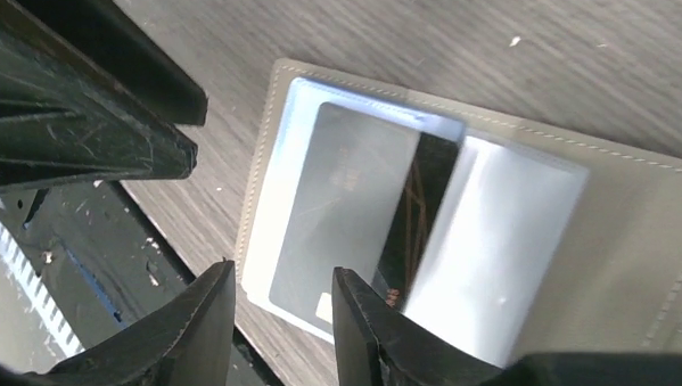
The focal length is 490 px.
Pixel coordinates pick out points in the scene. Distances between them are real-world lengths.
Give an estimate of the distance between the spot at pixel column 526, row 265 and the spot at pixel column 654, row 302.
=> It comes to 0.038 meters.
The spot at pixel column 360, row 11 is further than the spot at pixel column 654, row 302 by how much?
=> About 0.036 meters.
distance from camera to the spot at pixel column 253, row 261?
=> I'd estimate 0.208 meters.
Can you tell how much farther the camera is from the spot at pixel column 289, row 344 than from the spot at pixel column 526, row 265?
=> About 0.062 meters further away.
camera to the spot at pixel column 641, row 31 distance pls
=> I'd estimate 0.156 meters.
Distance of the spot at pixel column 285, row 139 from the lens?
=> Close to 0.196 meters.
